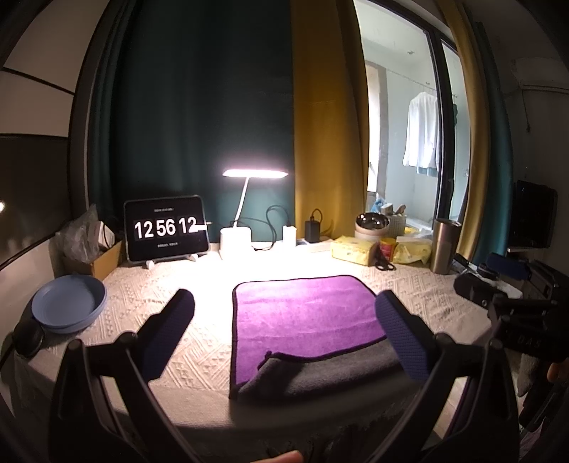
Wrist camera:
What's the distance to the spot at pixel (293, 405) from the camera position? A rough figure will do. Write numbers in words.
=> Twenty centimetres
Which one's further back, the spot at pixel (313, 379) or the spot at pixel (204, 139)?
=> The spot at pixel (204, 139)
Which one is deeper in the image, the spot at pixel (378, 342) or the spot at pixel (97, 185)?
=> The spot at pixel (97, 185)
Checking: how far is the spot at pixel (188, 381) from the spot at pixel (204, 139)? A rough figure will do. Write numbers in words.
=> Sixty-two centimetres
What is the direct line distance between the spot at pixel (97, 185) and the spot at pixel (293, 405)? A rough figure will do. Write numbers in words.
=> Seventy-four centimetres
Depth comparison between the spot at pixel (253, 334) and the spot at pixel (188, 381): which is farther?
=> The spot at pixel (253, 334)
Find the distance between the spot at pixel (253, 334) and the spot at pixel (378, 342). A rough figure will do. Write numbers in words.
=> Twenty centimetres
